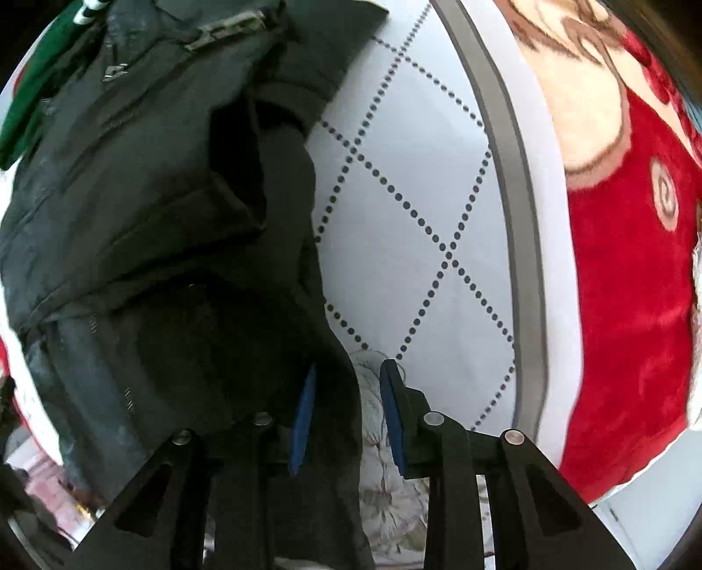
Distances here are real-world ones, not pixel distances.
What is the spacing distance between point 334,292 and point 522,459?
0.307ft

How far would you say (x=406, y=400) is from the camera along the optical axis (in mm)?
80

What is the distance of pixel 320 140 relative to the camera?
0.339ft

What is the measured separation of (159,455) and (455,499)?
6.7 cm

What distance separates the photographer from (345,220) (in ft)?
0.361

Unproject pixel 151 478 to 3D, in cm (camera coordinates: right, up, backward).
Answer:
(-4.4, -4.1, -3.8)

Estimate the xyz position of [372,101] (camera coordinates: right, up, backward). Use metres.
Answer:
(0.011, 0.087, -0.098)

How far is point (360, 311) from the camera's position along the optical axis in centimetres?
11.7

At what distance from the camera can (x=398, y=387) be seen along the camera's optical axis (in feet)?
0.289

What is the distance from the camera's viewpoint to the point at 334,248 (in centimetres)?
11.2

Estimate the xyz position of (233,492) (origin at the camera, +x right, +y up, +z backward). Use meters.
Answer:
(-0.022, -0.037, -0.039)

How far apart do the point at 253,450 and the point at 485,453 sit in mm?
57

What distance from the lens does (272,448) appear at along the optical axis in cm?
5.9

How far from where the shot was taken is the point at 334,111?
0.100m

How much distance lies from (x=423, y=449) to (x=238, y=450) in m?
0.045

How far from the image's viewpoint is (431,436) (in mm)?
61

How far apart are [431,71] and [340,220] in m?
0.089
